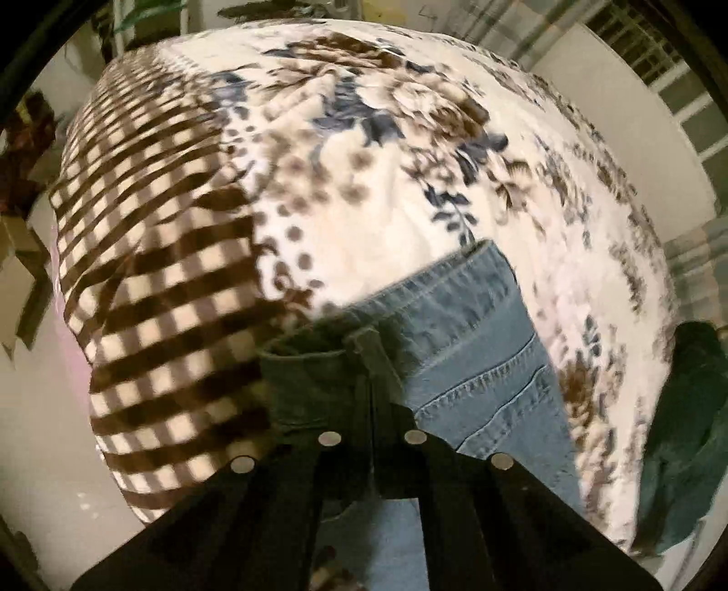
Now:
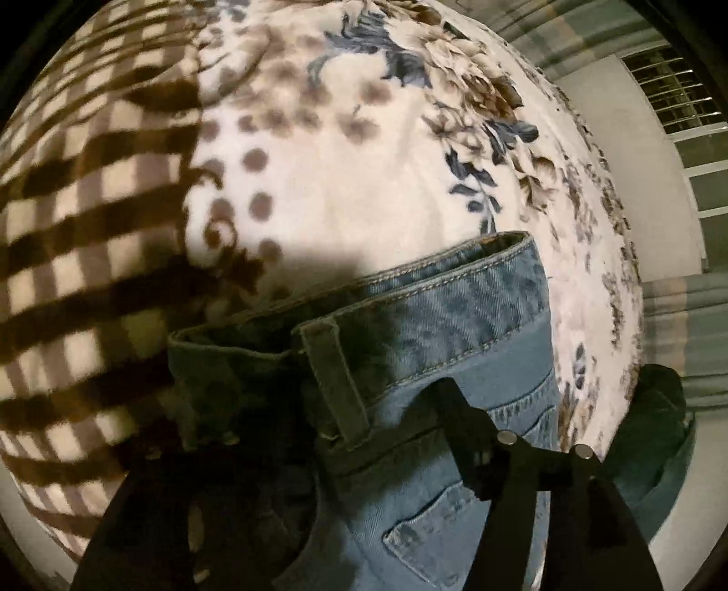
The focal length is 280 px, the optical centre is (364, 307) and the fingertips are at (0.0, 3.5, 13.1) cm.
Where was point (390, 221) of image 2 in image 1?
[391, 253]
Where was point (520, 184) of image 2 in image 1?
[497, 193]
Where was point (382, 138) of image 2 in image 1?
[374, 196]
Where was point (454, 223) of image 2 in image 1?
[438, 244]
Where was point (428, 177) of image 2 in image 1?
[413, 214]
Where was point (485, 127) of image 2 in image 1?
[457, 153]
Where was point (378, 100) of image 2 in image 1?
[364, 165]
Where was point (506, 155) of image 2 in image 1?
[478, 173]
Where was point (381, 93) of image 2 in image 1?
[365, 159]
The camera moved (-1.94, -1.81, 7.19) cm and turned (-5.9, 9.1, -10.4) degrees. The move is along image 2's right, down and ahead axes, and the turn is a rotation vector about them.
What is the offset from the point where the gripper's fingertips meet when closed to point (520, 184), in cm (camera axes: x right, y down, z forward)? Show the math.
Match in image 1: (497, 193)
Lens distortion: too large to triangulate
Depth ≈ 23.2 cm
Right of the camera ≈ 15.7 cm
Down from the camera ≈ -12.4 cm
From the fingertips = (right, down, depth) − fingertips = (15.7, -12.4, 23.2) − (0.0, 3.5, 13.1) = (15.7, -15.9, 10.1) cm
Between the fingers? no
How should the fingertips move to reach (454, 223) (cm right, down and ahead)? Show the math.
Match in image 1: (438, 244)
Lens distortion: small
Corrected for the turn = (438, 244) rotated by (5.9, -9.1, 10.4) degrees = (406, 226)
Parallax in x = 406 − 454 = -48 px
Pixels from centre = 406 − 364 = 42 px
Depth = (focal length × move right − pixels from centre × move ahead) ÷ parallax = (280 × (-1.94) − 42 × 7.19) ÷ (-48) = (-543.2 − 301.98) ÷ (-48) = -845.18 ÷ (-48) = 17.6 cm
Right of the camera ≈ 6.0 cm
Down from the camera ≈ -5.6 cm
From the fingertips = (right, down, depth) − fingertips = (6.0, -5.6, 17.6) − (0.0, 3.5, 13.1) = (6.0, -9.1, 4.5) cm
Between the fingers? no
